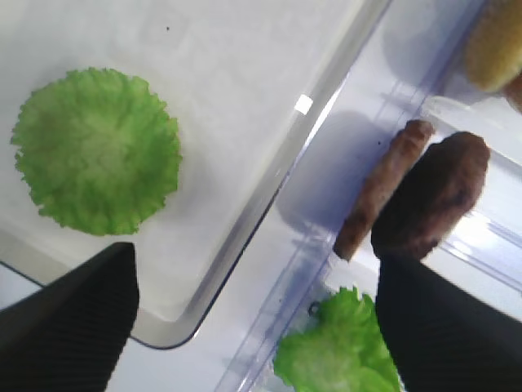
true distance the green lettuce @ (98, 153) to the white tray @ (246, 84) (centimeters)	11.3
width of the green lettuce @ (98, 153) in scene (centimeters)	11.1
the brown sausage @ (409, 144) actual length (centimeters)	8.7
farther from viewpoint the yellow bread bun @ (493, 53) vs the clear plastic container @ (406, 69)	clear plastic container
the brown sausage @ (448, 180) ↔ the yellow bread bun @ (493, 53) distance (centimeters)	7.2
